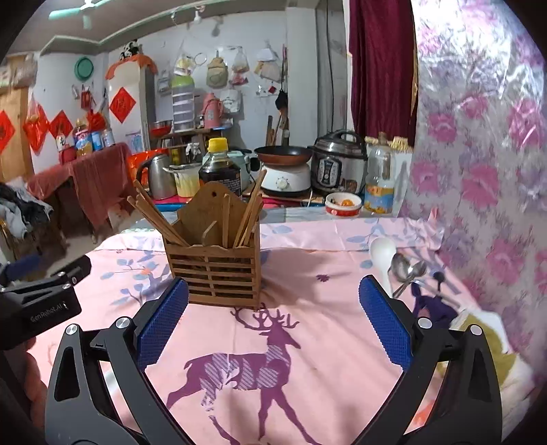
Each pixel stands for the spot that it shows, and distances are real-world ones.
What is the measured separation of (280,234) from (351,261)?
200 mm

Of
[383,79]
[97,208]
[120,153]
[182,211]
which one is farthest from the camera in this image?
[120,153]

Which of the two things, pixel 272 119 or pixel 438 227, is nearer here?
pixel 438 227

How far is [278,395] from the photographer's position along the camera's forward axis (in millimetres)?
179

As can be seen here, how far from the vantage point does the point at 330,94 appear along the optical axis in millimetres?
1891

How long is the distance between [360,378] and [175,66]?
2.83 m

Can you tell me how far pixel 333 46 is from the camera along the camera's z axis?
5.425 ft

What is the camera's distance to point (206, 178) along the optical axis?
32.9cm

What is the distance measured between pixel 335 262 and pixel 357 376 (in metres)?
0.27

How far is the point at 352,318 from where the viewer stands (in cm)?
28.8

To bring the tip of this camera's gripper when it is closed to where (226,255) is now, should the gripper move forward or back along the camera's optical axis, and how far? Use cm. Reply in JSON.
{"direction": "forward", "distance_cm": 16.3}

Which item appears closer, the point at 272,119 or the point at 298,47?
the point at 298,47

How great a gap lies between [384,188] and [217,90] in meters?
2.15

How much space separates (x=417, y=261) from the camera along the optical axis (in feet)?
1.30

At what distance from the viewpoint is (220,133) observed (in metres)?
1.94

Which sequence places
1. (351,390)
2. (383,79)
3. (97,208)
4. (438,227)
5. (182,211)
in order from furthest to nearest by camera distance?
(97,208) → (383,79) → (438,227) → (182,211) → (351,390)

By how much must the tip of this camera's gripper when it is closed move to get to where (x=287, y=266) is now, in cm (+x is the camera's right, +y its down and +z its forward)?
(2.6, 6.2, 29.8)

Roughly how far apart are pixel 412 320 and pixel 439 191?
1.910 ft

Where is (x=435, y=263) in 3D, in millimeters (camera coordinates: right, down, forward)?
(384, 108, 385)

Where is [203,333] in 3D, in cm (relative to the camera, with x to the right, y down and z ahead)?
(-10.6, 17.2, 27.0)

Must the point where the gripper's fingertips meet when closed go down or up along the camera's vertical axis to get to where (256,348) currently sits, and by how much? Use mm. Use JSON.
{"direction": "down", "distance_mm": 141}

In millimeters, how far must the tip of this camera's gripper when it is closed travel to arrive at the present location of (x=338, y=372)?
188

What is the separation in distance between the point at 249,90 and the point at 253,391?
2.46 metres

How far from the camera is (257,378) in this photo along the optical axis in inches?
7.99

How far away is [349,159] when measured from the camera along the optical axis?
31.40 inches

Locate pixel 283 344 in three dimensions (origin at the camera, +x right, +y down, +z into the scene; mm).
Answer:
(13, 174, 255)

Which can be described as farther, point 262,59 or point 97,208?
point 262,59
